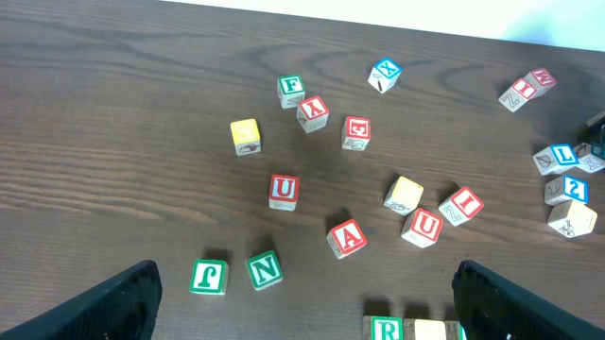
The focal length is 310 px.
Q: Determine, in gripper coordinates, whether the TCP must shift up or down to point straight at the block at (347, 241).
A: Down.
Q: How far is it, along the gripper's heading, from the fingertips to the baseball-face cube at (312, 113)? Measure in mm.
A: Approximately 301 mm.
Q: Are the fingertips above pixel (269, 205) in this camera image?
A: No.
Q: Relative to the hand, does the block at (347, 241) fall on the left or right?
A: Right.
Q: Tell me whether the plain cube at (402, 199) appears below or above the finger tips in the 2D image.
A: Above.
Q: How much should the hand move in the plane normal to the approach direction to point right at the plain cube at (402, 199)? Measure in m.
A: Right 0.109 m and down 0.109 m.
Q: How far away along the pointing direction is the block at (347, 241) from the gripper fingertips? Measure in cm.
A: Approximately 18.2 cm.
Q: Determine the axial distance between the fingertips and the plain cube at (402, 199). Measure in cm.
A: Approximately 22.4 cm.
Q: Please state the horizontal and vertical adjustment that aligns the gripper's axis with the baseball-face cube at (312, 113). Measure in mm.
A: Right 9 mm and down 32 mm.
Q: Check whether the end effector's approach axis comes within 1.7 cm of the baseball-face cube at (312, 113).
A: No.
